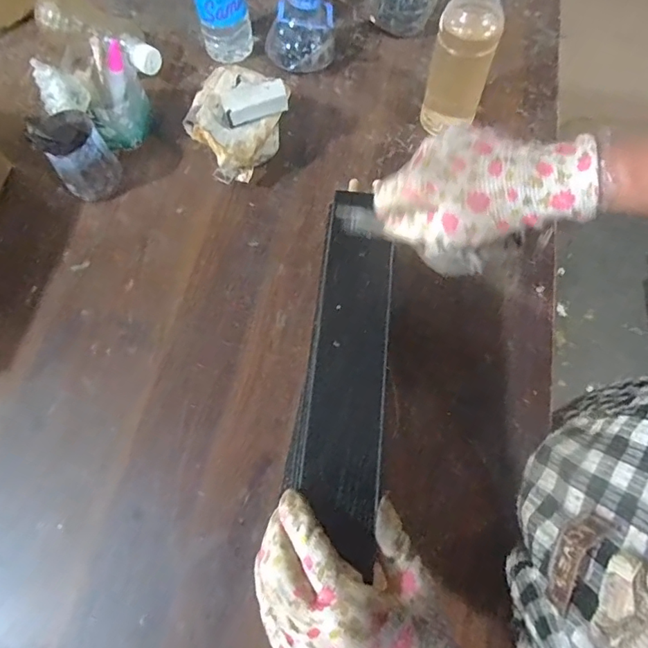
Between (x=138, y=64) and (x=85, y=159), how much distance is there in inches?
7.16

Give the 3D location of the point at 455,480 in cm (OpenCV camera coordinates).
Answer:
(12.0, 14.2, 43.4)

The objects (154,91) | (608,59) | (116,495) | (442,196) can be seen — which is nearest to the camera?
(442,196)

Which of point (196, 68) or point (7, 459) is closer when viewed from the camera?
point (7, 459)

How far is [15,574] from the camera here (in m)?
0.409

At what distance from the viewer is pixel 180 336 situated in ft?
1.613

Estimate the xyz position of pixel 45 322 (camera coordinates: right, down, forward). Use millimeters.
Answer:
(-289, -2, 497)

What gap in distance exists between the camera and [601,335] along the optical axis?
131.2 centimetres

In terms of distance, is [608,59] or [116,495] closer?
[116,495]

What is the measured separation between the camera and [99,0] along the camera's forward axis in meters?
0.689

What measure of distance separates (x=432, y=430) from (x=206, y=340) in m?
0.241

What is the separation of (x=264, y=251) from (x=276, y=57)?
0.266 metres

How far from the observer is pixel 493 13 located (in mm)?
480

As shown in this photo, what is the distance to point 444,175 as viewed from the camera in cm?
30.5

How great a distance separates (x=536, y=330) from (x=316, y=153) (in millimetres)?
324

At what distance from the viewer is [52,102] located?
1.683ft

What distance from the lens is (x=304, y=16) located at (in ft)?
1.905

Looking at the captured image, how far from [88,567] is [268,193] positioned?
1.362ft

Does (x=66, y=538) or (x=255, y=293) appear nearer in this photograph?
(x=66, y=538)

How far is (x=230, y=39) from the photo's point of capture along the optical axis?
0.627 metres

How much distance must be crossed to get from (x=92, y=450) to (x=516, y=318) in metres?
0.431

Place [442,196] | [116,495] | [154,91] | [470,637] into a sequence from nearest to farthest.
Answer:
[442,196] → [470,637] → [116,495] → [154,91]

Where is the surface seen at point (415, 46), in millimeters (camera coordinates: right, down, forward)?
(123, -374, 647)
